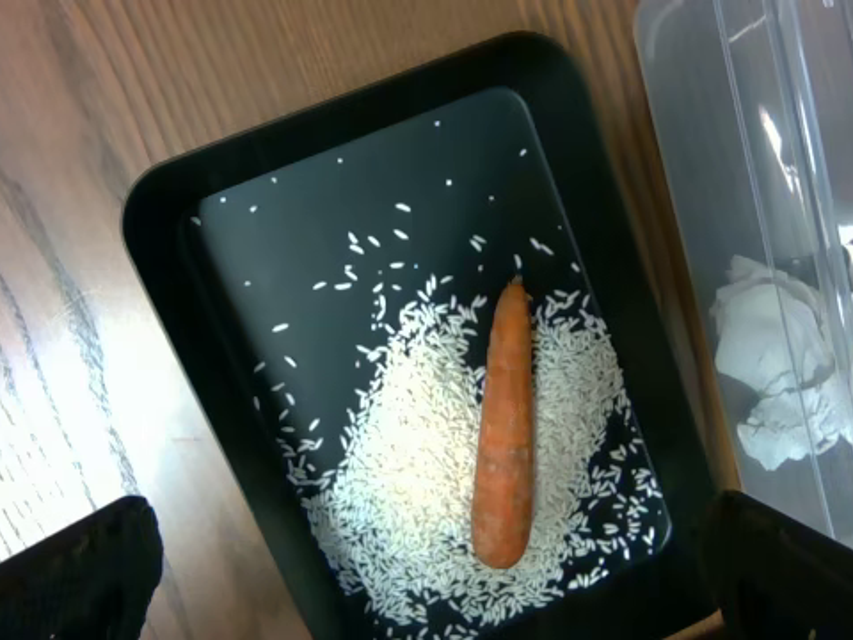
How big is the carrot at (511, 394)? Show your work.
True size ≈ 13.2 cm
Opposite edges: (498, 568), (520, 279)
Size in pixels = √((520 - 498)² + (568 - 279)²) = 290 px
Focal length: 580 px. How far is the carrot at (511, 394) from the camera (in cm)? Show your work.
Depth = focal length · true size / size in pixels = 580 · 13.2 / 290 = 26.4 cm
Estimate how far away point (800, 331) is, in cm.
26.0
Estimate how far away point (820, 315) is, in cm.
25.7
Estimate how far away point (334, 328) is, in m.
0.26
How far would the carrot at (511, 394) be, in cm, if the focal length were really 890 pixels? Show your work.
Depth = focal length · true size / size in pixels = 890 · 13.2 / 290 = 40.5 cm
